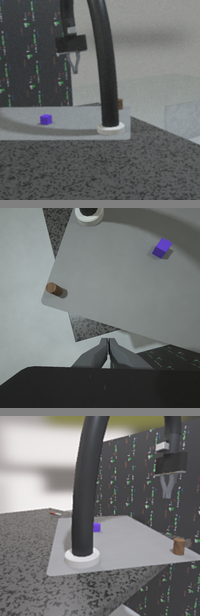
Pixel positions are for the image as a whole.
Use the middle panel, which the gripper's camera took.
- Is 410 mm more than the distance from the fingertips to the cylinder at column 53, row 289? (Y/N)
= Y
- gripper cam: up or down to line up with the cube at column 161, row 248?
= up
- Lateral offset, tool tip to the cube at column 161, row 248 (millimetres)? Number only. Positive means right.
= +145
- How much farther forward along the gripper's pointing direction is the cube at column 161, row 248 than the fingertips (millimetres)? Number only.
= 121
